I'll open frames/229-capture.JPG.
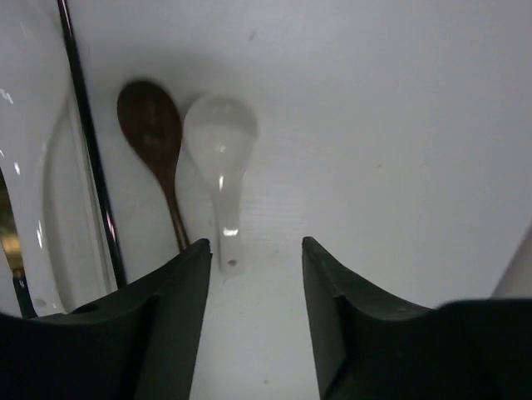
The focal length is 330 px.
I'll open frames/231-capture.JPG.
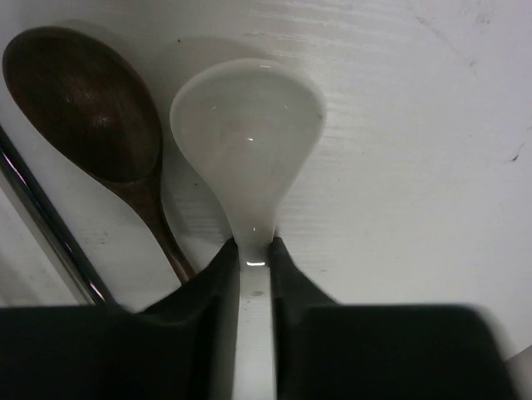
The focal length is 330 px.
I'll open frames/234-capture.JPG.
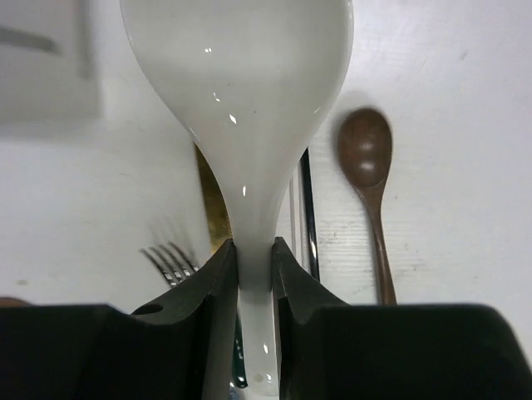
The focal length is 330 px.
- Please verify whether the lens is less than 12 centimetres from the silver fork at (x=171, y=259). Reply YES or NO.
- NO.
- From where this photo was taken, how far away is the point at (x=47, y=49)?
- 18 centimetres.
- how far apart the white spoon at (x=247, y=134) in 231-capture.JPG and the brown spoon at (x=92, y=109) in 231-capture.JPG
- 4 centimetres.
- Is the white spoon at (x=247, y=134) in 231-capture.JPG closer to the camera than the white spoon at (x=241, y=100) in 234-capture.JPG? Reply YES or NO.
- YES.
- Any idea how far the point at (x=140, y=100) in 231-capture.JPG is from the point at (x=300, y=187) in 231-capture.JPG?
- 7 centimetres.
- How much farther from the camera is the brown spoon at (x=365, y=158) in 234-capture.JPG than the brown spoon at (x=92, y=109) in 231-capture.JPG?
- 10 centimetres.
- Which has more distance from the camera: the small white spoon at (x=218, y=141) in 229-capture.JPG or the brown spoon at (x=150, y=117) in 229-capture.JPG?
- The small white spoon.
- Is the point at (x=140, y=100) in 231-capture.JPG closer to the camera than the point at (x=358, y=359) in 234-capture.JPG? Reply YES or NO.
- NO.
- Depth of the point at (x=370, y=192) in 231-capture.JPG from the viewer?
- 14 centimetres.
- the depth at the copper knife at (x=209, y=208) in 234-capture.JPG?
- 21 centimetres.
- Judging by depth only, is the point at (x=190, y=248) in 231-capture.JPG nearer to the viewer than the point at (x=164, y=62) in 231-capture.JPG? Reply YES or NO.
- NO.
